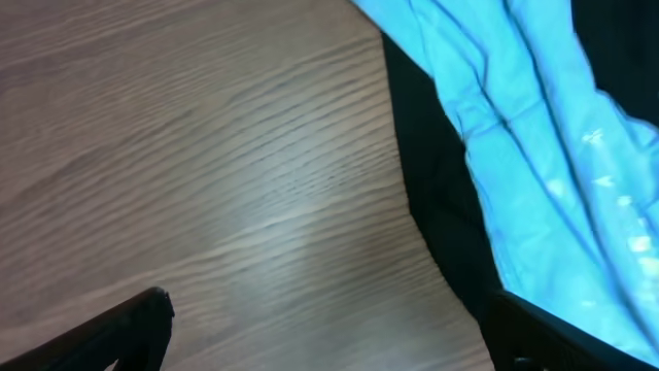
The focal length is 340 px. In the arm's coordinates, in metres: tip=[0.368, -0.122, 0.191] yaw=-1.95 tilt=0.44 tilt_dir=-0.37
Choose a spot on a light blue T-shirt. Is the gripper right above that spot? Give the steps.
Light blue T-shirt: at (535, 134)
Where the gripper would land: (328, 227)
Offset right in the image ≈ 0.166 m
Offset up in the image ≈ 0.077 m
Image right, in the arm's axes = (cos(yaw), sin(yaw)) = (cos(-1.95), sin(-1.95)) = (-0.370, -0.929)
Image up, in the arm's axes = (-sin(yaw), cos(yaw)) = (0.929, -0.370)
Move = offset right × image right + offset up × image up = 0.166 × (-0.370, -0.929) + 0.077 × (0.929, -0.370) = (0.010, -0.183) m
New position = tip + move = (0.368, -0.122) + (0.010, -0.183) = (0.378, -0.305) m
Distance to move = √(0.010² + (-0.183)²) = 0.183 m
Lined up (within 0.02 m)? 0.183 ≥ 0.02, so no
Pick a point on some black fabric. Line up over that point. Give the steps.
Black fabric: at (438, 215)
Where the gripper would land: (328, 227)
Offset right in the image ≈ 0.093 m
Offset up in the image ≈ 0.010 m
Image right, in the arm's axes = (cos(yaw), sin(yaw)) = (cos(-1.95), sin(-1.95)) = (-0.370, -0.929)
Image up, in the arm's axes = (-sin(yaw), cos(yaw)) = (0.929, -0.370)
Move = offset right × image right + offset up × image up = 0.093 × (-0.370, -0.929) + 0.010 × (0.929, -0.370) = (-0.025, -0.090) m
New position = tip + move = (0.368, -0.122) + (-0.025, -0.090) = (0.343, -0.212) m
Distance to move = √((-0.025)² + (-0.090)²) = 0.093 m
Lined up already (within 0.02 m)? 0.093 ≥ 0.02, so no
